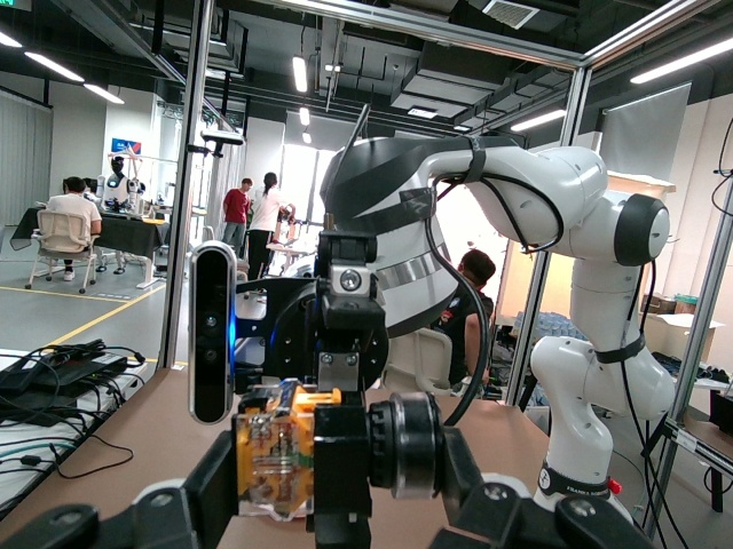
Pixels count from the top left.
<question>Is the point at x=427, y=422 less than 7 centimeters out from the lens? Yes or no?</question>
<answer>no</answer>
<question>Tell me the distance from the viewpoint to the point at x=463, y=177. I need it in centimetres.</question>
<answer>52.9 centimeters</answer>
<question>Of the two, the point at x=143, y=364 and the point at x=629, y=407, which is closest to the camera?</question>
<answer>the point at x=629, y=407</answer>
<question>Which is the closer of the two, the point at x=197, y=36 or the point at x=621, y=291?</question>
<answer>the point at x=621, y=291</answer>
